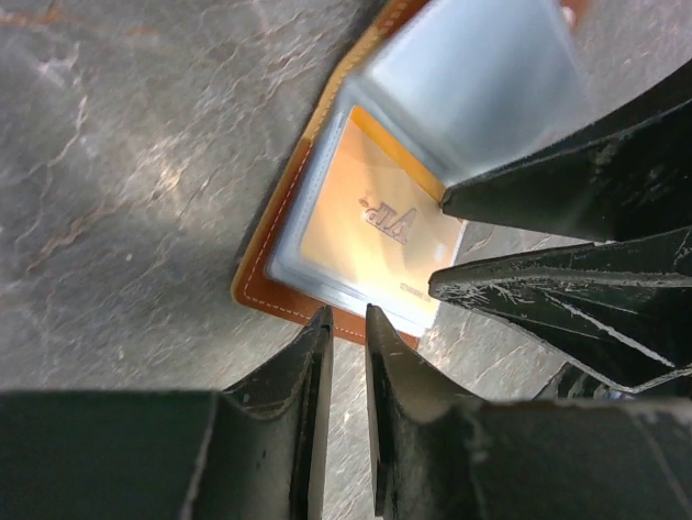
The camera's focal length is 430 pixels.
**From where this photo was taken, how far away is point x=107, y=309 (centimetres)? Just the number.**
11.9

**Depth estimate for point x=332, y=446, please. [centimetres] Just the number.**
19.5

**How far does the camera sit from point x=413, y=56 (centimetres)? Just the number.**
14.7

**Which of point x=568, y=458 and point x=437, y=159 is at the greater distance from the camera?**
point x=437, y=159

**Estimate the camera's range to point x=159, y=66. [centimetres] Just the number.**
11.2

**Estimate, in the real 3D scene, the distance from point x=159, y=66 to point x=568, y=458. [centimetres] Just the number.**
12.2

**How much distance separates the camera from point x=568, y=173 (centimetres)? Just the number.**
15.5

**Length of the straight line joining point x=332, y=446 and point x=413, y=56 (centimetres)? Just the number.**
16.5

